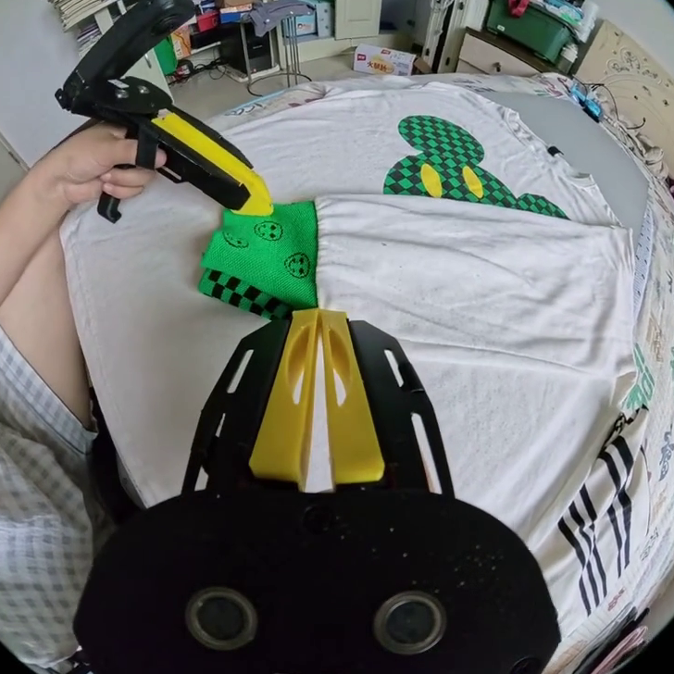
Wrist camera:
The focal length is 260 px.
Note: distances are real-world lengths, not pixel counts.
How far is pixel 182,244 to pixel 262,131? Round it. about 22 centimetres
As seen in the photo, which lies farther from the camera: pixel 495,415 or pixel 262,131? pixel 262,131
Pixel 141,411 vs pixel 162,242: is the first one nearer the camera? yep
How far is pixel 213,336 from me, looking through this camera? Round it. about 22 centimetres
Checking: how far is pixel 182,244 from my camera right now? Round it. about 24 centimetres
Tell me how far into the scene pixel 444,419 sits, measured from the camera. Round it. about 21 centimetres
